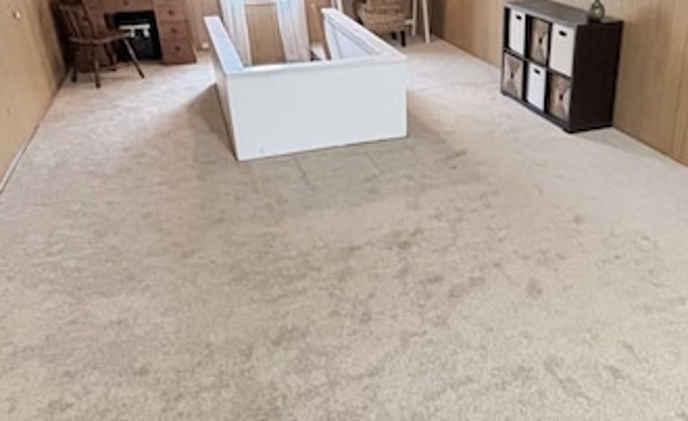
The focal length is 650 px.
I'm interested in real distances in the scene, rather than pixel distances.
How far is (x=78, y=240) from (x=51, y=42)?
11.5ft

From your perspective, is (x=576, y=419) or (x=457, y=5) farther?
(x=457, y=5)

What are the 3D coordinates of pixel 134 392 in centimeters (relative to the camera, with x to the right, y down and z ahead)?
(-70, 61, 225)

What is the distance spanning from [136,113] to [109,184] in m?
1.47

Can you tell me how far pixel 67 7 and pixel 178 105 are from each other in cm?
162

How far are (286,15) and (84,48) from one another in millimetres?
2129

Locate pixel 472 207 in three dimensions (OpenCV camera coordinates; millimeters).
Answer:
(676, -16, 3368)

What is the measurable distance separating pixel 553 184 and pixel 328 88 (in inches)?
59.7

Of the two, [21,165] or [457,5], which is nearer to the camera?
[21,165]

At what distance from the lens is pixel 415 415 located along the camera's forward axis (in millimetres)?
2045

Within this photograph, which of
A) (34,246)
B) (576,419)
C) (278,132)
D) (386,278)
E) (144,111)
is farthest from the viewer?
(144,111)

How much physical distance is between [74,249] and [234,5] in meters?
4.56

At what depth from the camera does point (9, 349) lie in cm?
253

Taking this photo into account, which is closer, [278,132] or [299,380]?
[299,380]

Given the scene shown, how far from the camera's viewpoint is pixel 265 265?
297cm

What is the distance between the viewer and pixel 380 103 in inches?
167

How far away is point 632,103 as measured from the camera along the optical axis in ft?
13.5

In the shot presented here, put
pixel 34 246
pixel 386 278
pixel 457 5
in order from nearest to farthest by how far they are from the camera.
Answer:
1. pixel 386 278
2. pixel 34 246
3. pixel 457 5

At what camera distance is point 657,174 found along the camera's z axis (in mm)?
3619

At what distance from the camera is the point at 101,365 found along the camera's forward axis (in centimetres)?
240

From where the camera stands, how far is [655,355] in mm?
2206

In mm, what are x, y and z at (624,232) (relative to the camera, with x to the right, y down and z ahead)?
(1340, 105, 3020)

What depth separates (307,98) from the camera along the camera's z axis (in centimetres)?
413
